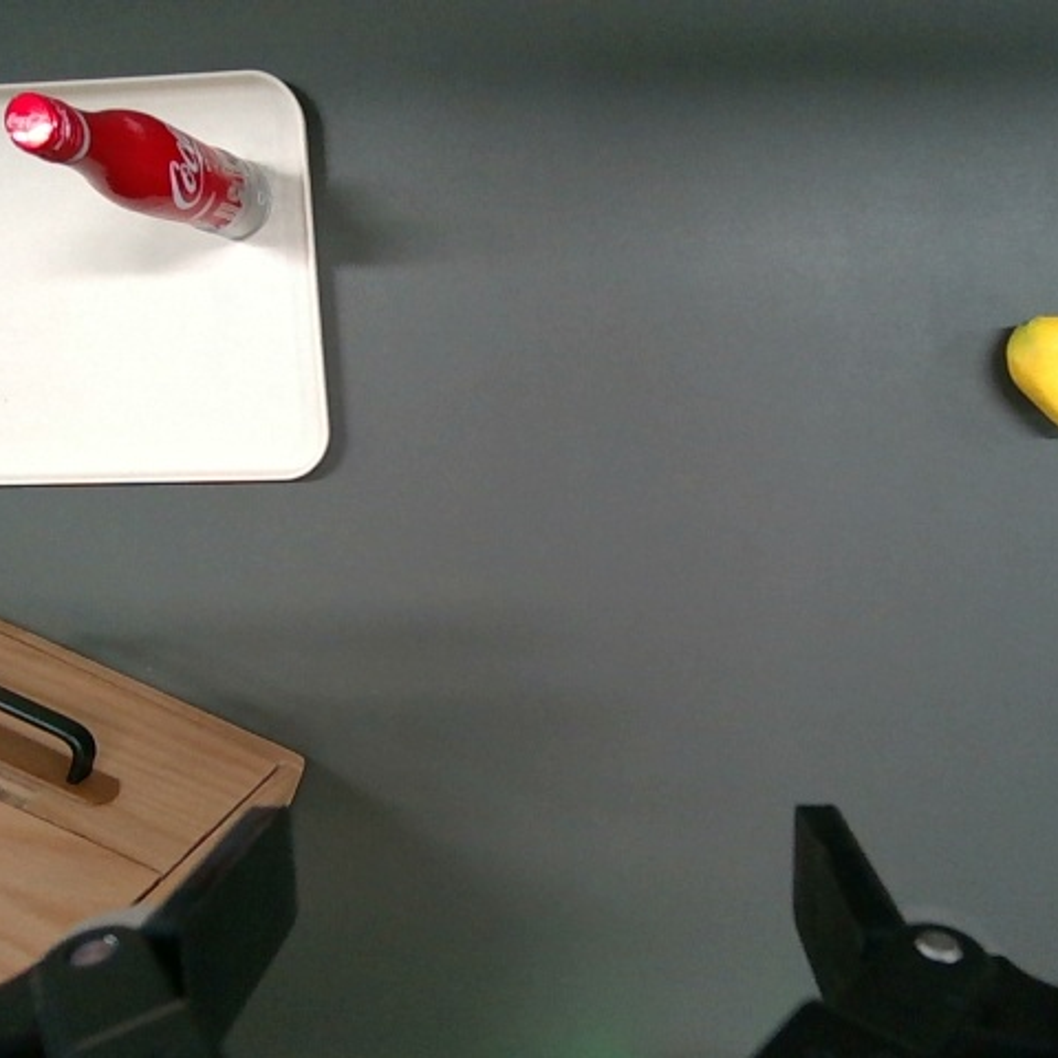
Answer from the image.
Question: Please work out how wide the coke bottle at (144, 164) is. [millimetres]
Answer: 50 mm wide.

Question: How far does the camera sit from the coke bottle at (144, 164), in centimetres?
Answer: Roughly 44.5 cm from the viewpoint.

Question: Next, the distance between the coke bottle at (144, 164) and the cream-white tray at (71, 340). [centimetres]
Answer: Estimated: 20.6 cm.

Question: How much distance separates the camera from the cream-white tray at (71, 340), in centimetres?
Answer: It's roughly 59.3 cm from the lens.

